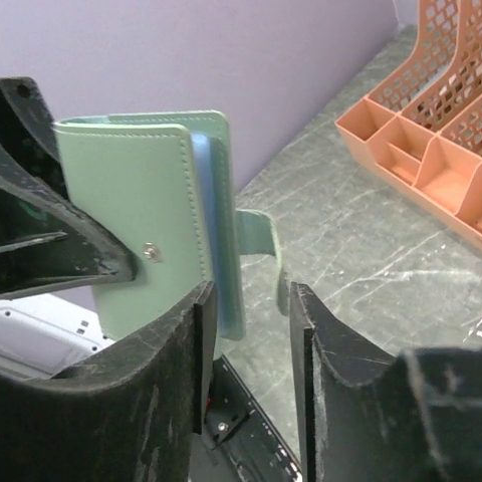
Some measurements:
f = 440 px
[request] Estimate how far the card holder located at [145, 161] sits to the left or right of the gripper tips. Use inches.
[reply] It comes to 1.6 in left.
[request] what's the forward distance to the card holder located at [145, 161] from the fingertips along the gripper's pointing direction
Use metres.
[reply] Approximately 0.045 m.
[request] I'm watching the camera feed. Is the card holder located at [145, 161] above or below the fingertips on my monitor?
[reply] In the photo, the card holder located at [145, 161] is above the fingertips.
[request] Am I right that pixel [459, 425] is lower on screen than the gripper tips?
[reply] Yes.
